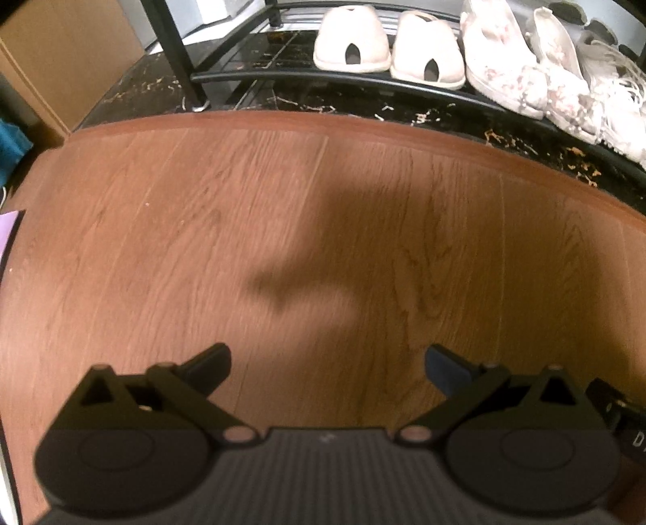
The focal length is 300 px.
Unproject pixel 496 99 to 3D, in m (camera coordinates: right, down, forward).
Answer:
(0.181, -0.185, 0.238)

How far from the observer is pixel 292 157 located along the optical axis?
30.1 cm

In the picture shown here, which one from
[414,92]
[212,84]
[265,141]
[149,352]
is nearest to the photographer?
[149,352]

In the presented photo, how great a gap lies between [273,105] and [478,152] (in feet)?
0.85

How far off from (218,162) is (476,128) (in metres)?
0.31

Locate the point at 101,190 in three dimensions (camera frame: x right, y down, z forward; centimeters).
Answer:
(-31.9, -11.9, 32.4)

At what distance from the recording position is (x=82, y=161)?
363 millimetres

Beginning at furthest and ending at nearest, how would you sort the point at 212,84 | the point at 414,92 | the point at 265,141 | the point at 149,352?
the point at 212,84 → the point at 265,141 → the point at 414,92 → the point at 149,352

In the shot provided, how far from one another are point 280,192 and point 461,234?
0.581ft

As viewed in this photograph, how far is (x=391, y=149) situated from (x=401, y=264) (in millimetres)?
133

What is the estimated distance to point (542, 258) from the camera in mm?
236

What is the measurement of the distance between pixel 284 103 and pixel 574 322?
41.7 cm

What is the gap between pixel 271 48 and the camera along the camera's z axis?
41.4 centimetres

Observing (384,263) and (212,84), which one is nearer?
(384,263)

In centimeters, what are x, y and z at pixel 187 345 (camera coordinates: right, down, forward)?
(-12.2, 6.3, 23.9)

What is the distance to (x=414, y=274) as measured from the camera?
0.24m

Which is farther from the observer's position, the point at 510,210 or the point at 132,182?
the point at 132,182

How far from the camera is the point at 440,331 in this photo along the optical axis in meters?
0.22

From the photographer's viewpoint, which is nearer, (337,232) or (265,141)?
(337,232)

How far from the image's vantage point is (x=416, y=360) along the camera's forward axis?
0.717 feet

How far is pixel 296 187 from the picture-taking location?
28.6cm

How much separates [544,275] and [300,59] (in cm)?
45.4

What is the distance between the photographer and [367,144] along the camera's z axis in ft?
0.98
